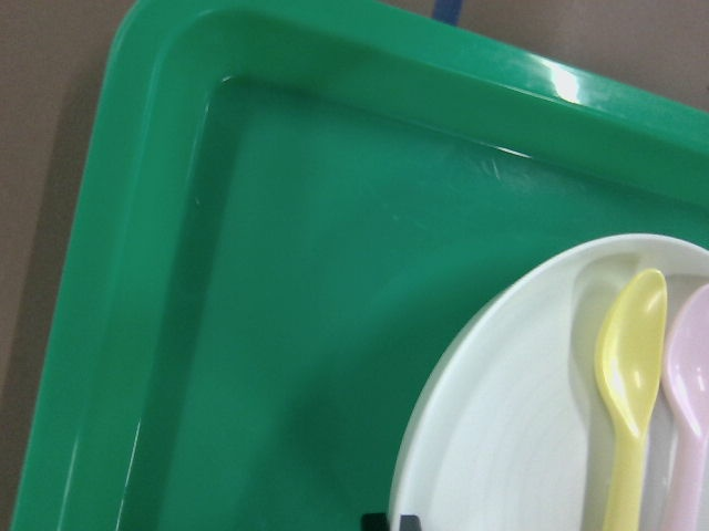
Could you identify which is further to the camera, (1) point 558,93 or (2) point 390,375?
(2) point 390,375

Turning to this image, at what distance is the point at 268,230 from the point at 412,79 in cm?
7.1

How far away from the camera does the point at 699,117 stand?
0.182m

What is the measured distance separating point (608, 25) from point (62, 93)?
21.1 centimetres

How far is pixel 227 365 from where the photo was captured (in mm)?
181

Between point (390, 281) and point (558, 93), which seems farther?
point (390, 281)

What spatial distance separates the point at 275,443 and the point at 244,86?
12.7 centimetres

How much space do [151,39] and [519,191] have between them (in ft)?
0.456

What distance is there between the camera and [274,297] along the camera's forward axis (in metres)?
0.183

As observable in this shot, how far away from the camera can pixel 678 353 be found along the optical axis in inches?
7.79

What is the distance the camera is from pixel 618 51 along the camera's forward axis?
0.701 ft

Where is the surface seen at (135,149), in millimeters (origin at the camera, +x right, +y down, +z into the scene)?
(-63, -34, 149)

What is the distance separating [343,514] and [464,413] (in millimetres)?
61

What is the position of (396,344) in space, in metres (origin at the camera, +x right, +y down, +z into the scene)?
(0.016, 0.029, 0.195)

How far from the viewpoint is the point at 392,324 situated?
0.194 meters

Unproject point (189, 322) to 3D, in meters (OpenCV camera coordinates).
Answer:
(-0.057, 0.019, 0.178)

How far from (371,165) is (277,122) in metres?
0.037

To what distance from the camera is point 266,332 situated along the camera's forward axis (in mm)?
183

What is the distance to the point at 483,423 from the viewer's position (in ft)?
0.599

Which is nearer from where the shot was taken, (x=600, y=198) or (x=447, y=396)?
(x=447, y=396)

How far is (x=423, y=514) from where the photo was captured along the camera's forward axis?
0.170 metres
